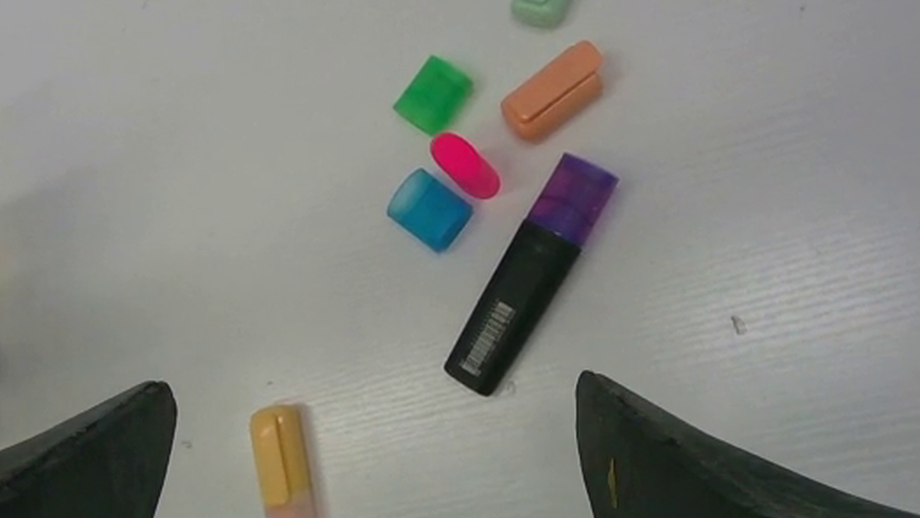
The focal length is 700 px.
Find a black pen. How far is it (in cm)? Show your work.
Pixel: (517, 291)
Opposite edges: (468, 386), (592, 164)
Size in the image = sqrt((592 - 468)**2 + (386 - 164)**2) = 254 px
True size ~ 10.3 cm
Distance = focal length * true size / size in the image = 700 * 10.3 / 254 = 28.4 cm
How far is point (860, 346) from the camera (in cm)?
24.8
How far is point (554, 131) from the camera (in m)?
0.302
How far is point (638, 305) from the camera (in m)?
0.280
